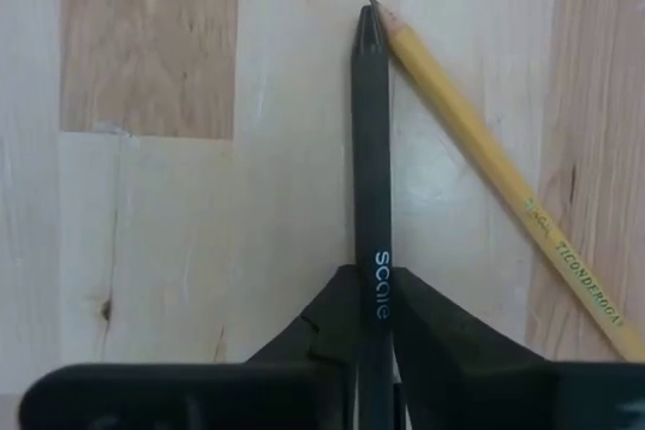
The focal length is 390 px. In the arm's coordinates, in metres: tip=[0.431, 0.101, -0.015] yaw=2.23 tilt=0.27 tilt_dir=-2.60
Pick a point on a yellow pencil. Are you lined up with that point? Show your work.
Yellow pencil: at (472, 135)
Spot straight below the gripper: (371, 283)
Gap right in the image ≈ 0.024 m
Gap up in the image ≈ 0.039 m
Image right, in the arm's axes = (cos(yaw), sin(yaw)) = (cos(2.23), sin(2.23)) = (-0.612, 0.790)
Image up, in the arm's axes = (-sin(yaw), cos(yaw)) = (-0.790, -0.612)
Move = gap right × image right + gap up × image up = 0.024 × (-0.612, 0.790) + 0.039 × (-0.790, -0.612) = (-0.045, -0.005) m
Goal = tip + move = (0.431, 0.101) + (-0.045, -0.005) = (0.386, 0.096) m
Length of the move = √((-0.045)² + (-0.005)²) = 0.045 m
Lined up (within 0.02 m)? 0.045 ≥ 0.02, so no
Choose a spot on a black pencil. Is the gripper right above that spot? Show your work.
Black pencil: at (369, 57)
Spot straight below the gripper: (371, 283)
Gap right in the image ≈ -0.002 m
Gap up in the image ≈ 0.057 m
Image right, in the arm's axes = (cos(yaw), sin(yaw)) = (cos(2.23), sin(2.23)) = (-0.612, 0.790)
Image up, in the arm's axes = (-sin(yaw), cos(yaw)) = (-0.790, -0.612)
Move = gap right × image right + gap up × image up = -0.002 × (-0.612, 0.790) + 0.057 × (-0.790, -0.612) = (-0.044, -0.036) m
Goal = tip + move = (0.431, 0.101) + (-0.044, -0.036) = (0.387, 0.065) m
Length of the move = √((-0.044)² + (-0.036)²) = 0.057 m
Lined up (within 0.02 m)? 0.057 ≥ 0.02, so no
